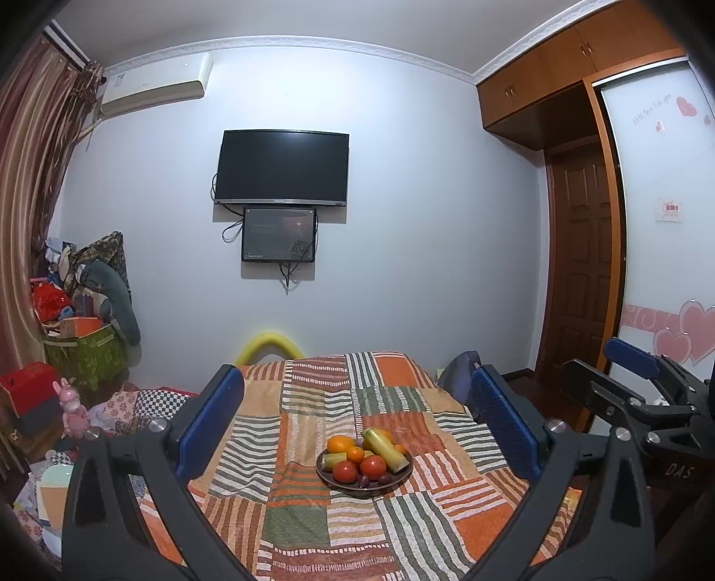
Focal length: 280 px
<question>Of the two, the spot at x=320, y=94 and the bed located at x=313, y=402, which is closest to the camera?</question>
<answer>the bed located at x=313, y=402</answer>
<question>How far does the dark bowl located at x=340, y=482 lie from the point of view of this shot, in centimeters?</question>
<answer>41 centimeters</answer>
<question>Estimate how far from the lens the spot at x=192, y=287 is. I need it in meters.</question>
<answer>1.36 meters</answer>
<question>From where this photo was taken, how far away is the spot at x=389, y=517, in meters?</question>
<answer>0.33 meters</answer>
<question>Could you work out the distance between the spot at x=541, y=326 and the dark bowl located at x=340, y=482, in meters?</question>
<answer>2.22 meters</answer>
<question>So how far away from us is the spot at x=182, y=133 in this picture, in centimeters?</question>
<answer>122 centimeters</answer>
